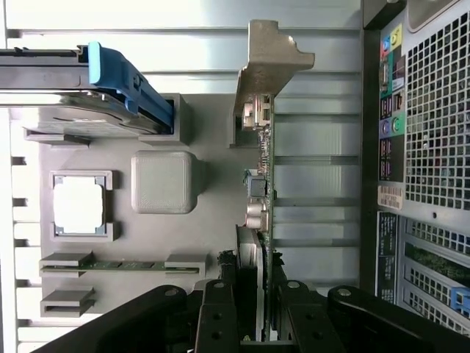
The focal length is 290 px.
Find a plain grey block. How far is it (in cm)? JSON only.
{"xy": [163, 182], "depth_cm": 13.0}
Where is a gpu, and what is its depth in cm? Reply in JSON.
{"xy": [261, 213], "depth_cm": 14.4}
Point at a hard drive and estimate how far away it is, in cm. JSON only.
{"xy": [67, 110], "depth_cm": 13.6}
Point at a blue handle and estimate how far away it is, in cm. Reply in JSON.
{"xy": [121, 73], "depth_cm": 12.2}
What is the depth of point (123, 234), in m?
0.272
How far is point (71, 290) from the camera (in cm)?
27.1
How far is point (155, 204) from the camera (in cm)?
13.0
